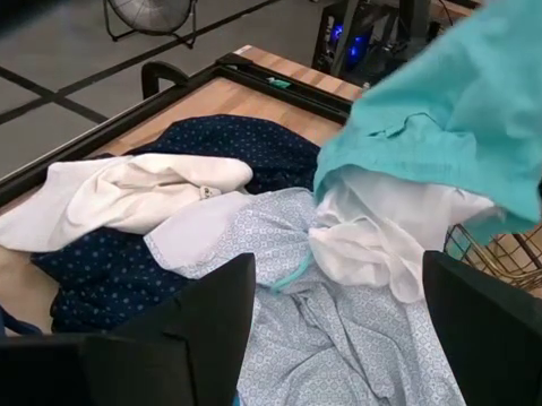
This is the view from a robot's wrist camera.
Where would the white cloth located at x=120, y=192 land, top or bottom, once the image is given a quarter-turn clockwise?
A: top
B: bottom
A: top
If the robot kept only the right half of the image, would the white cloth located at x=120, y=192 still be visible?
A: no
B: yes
A: no
